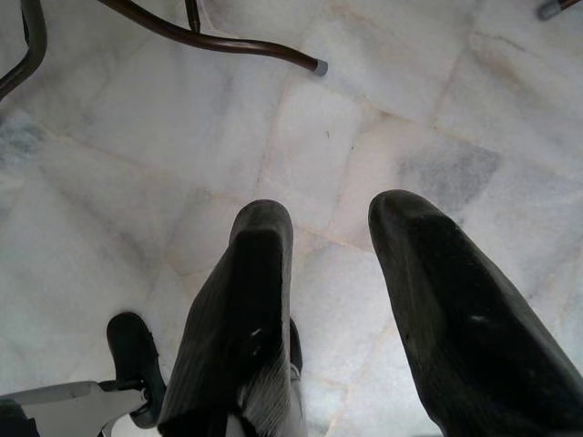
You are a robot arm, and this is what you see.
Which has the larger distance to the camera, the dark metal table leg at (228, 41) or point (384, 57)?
Farther: point (384, 57)
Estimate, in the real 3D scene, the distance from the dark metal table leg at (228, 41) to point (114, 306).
About 489 mm, straight-line.
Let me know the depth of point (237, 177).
That's 668 mm.
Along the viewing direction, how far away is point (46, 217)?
Its depth is about 672 mm.
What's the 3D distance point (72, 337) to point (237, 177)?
That's roughly 409 mm.
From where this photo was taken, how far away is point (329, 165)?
Somewhere near 667 mm.
